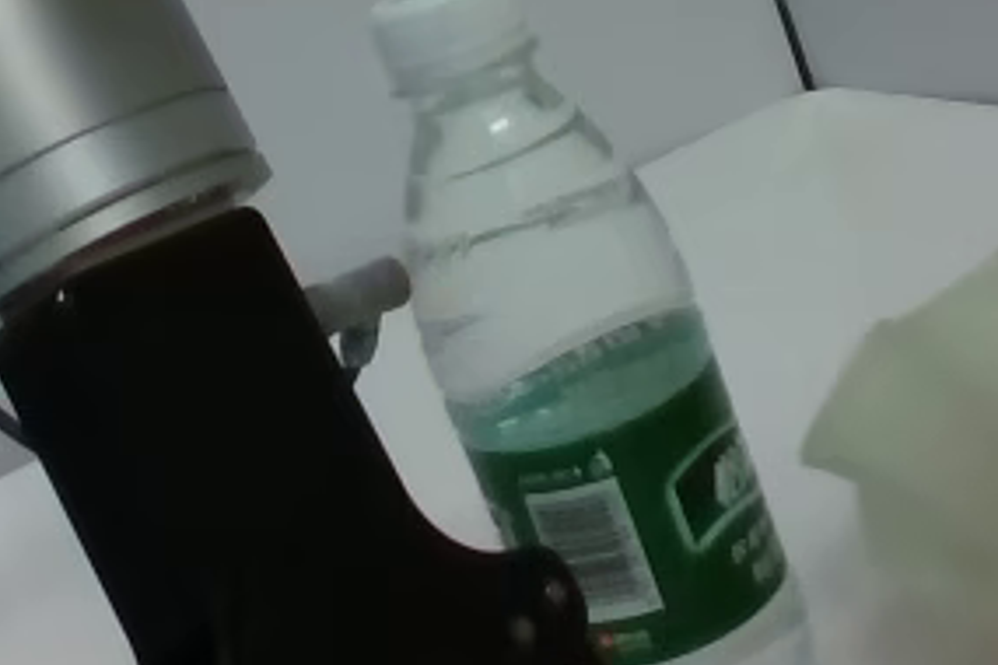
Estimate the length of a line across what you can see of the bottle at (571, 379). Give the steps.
Actual size ≈ 5.9 cm
Edges: (452, 427), (705, 326)
Size in the image = √((705 − 452)² + (427 − 326)²) = 272 px
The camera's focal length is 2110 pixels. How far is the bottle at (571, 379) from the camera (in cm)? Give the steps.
Depth = focal length × actual size ÷ size in the image = 2110 × 5.9 ÷ 272 = 45.8 cm
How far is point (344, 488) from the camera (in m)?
0.325
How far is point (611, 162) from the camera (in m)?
0.459
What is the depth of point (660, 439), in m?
0.448
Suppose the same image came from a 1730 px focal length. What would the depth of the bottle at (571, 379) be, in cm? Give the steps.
Depth = focal length × actual size ÷ size in the image = 1730 × 5.9 ÷ 272 = 37.5 cm
